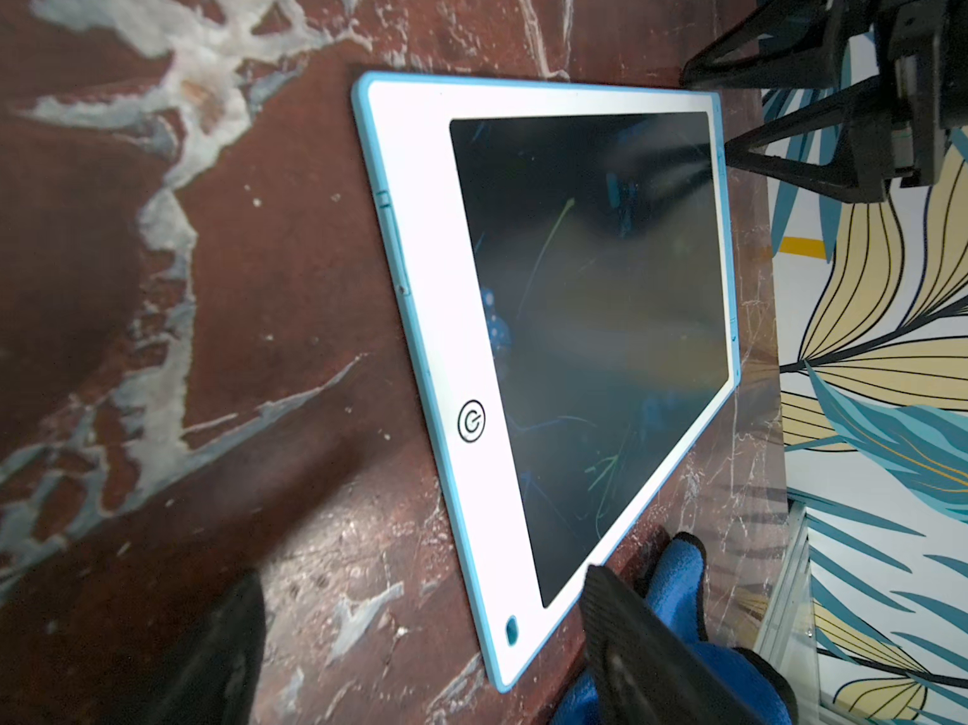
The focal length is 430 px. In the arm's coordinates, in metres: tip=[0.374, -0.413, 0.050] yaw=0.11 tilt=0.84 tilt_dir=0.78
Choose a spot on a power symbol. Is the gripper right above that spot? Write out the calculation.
Power symbol: pixel (471, 420)
Going straight down, the gripper lands at: (358, 542)
Error right in the image: about 0.038 m
Error up in the image: about 0.028 m
Image right, in the arm's axes = (cos(yaw), sin(yaw)) = (cos(0.11), sin(0.11)) = (0.994, 0.110)
Image up, in the arm's axes = (-sin(yaw), cos(yaw)) = (-0.110, 0.994)
Move = error right * image right + error up * image up = 0.038 * (0.994, 0.110) + 0.028 * (-0.110, 0.994) = (0.035, 0.032) m
New position = tip + move = (0.374, -0.413) + (0.035, 0.032) = (0.409, -0.381) m
Length of the move = sqrt(0.035^2 + 0.032^2) = 0.047 m
Lined up (within 0.02 m)? 0.047 >= 0.02, so no
